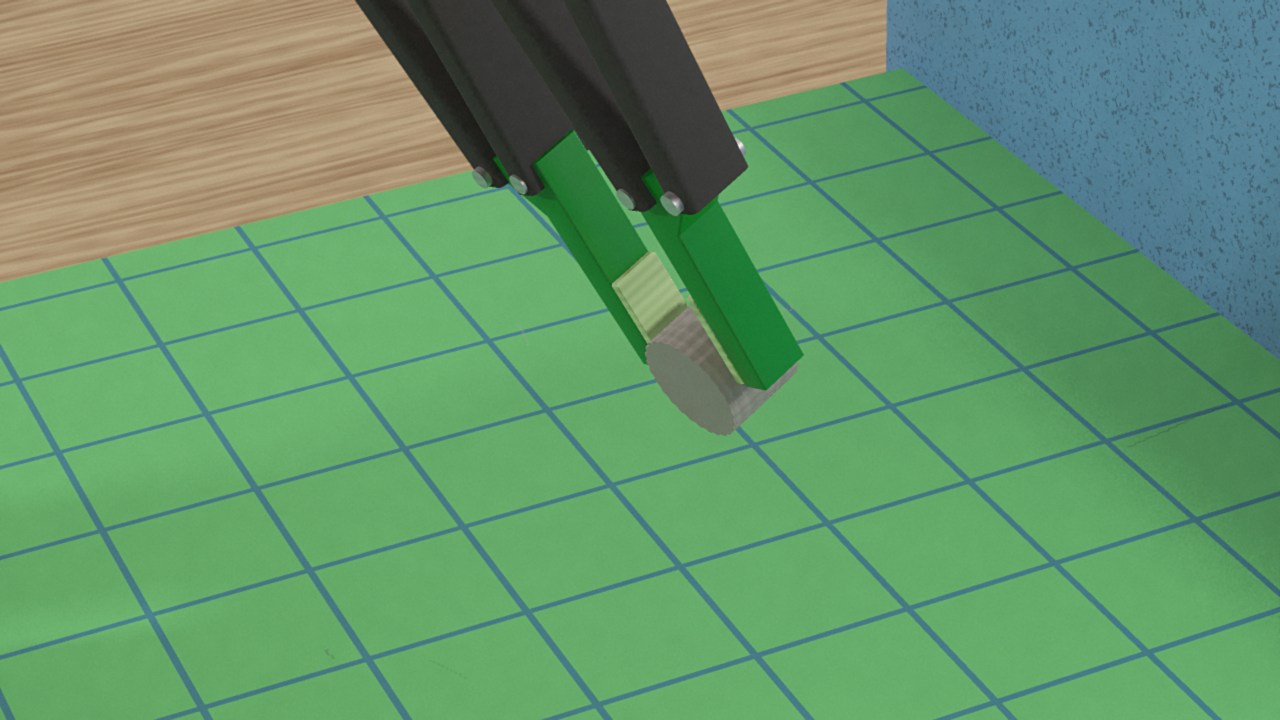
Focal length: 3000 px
Operator: Which object lies further away from the lens, the spot at pixel x=1134, y=546 or the spot at pixel x=440, y=77?
Robot: the spot at pixel x=1134, y=546
Operator: does the spot at pixel x=1116, y=286 sit closer to the lens than the spot at pixel x=295, y=204 does
Robot: yes
Operator: How much more distant than the spot at pixel x=539, y=163 is the spot at pixel x=1263, y=272?
Robot: 30.6 cm
Operator: Looking at this photo, what's the depth of the spot at pixel x=650, y=303?
Robot: 60.3 cm
Operator: Next, the distance between the spot at pixel x=1116, y=286 and the spot at pixel x=539, y=163.
Robot: 38.9 cm
